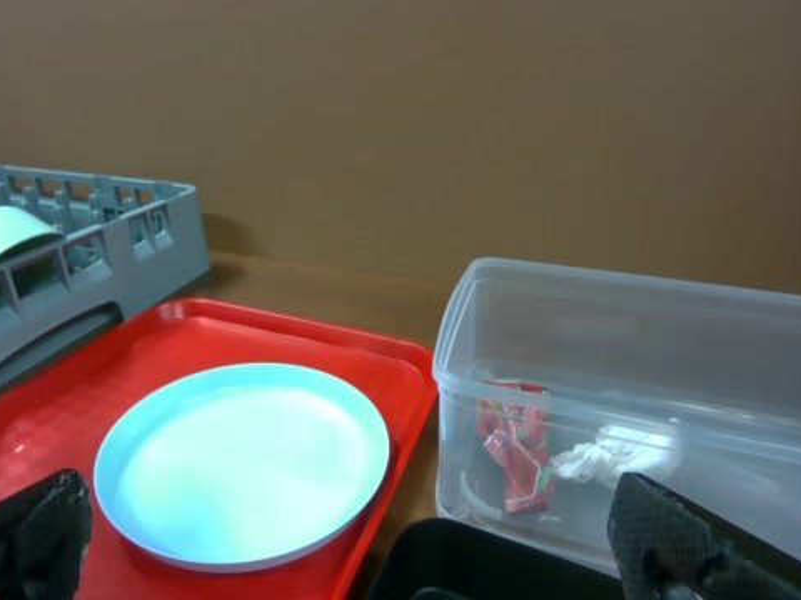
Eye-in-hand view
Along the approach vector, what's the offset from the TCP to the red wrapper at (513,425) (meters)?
0.152
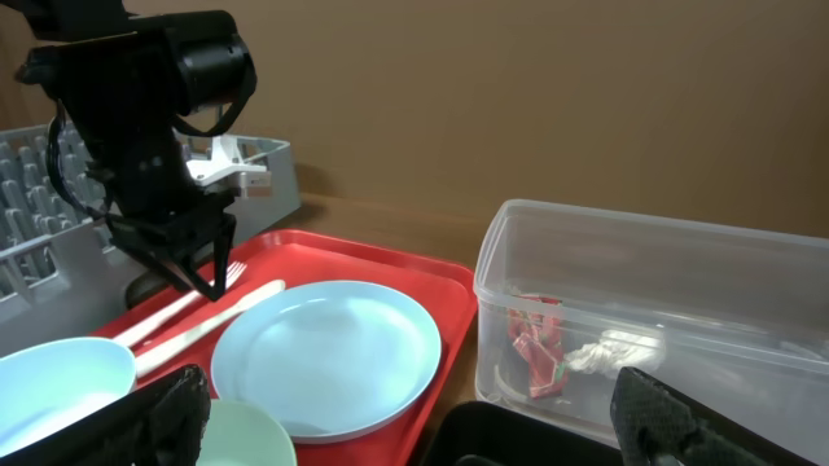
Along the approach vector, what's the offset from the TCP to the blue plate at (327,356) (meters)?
0.210
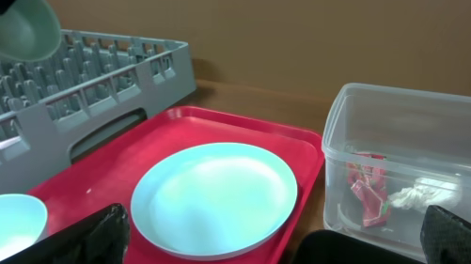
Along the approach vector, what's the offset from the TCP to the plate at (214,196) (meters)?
0.212
